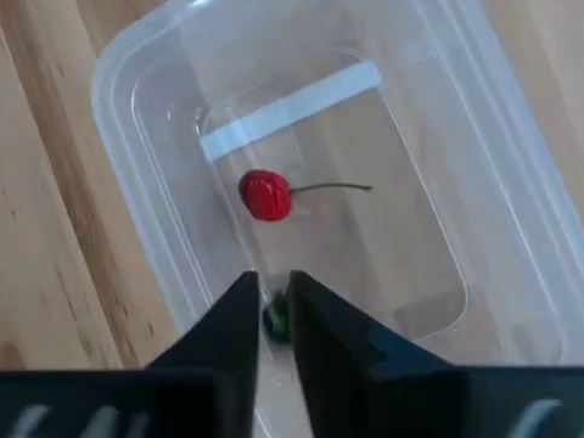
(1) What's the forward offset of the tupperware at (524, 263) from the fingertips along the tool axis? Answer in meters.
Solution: 0.049 metres.
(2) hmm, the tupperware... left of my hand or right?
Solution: Right.
